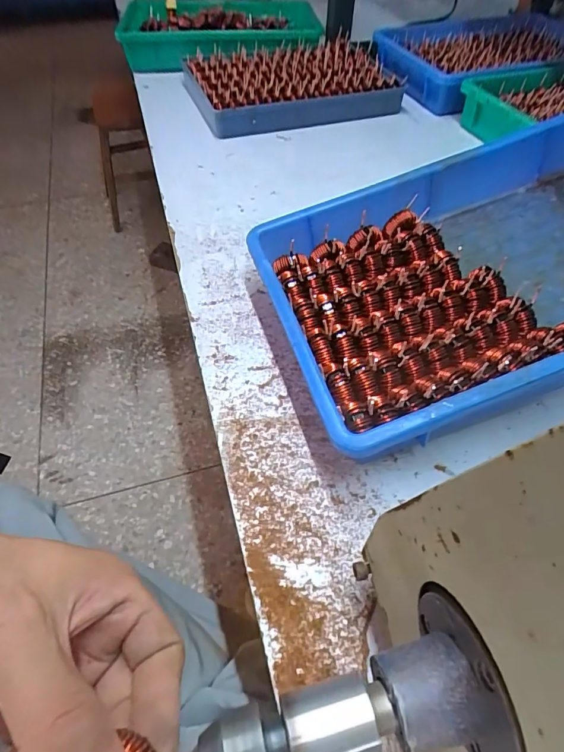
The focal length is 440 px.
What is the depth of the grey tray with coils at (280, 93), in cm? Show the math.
Edges: (195, 106), (398, 77)
True size ≈ 35.2 cm
Size in the image = √((398 − 195)² + (106 − 77)²) = 205 px
Depth = focal length × true size ÷ size in the image = 440 × 35.2 ÷ 205 = 75.6 cm
